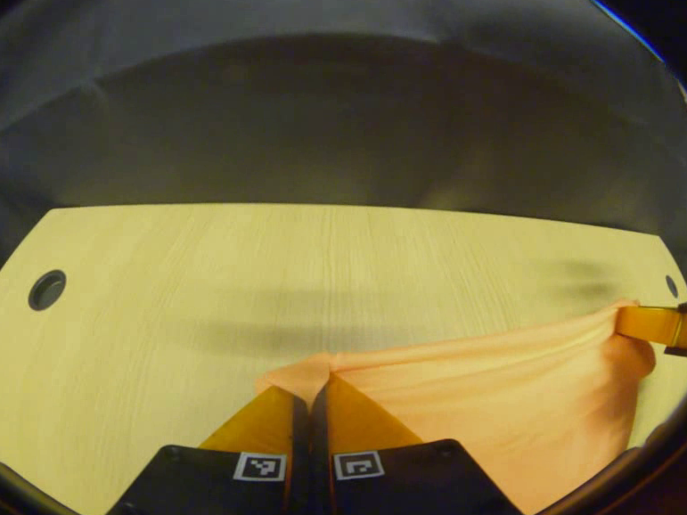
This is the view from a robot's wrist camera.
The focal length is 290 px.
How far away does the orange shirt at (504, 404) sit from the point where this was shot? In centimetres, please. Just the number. 16.8
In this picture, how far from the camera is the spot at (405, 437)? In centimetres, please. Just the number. 8.6
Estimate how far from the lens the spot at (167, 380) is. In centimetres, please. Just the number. 16.4
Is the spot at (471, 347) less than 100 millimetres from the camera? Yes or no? No
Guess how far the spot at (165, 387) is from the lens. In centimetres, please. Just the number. 16.1
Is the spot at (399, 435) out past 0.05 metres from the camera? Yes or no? Yes
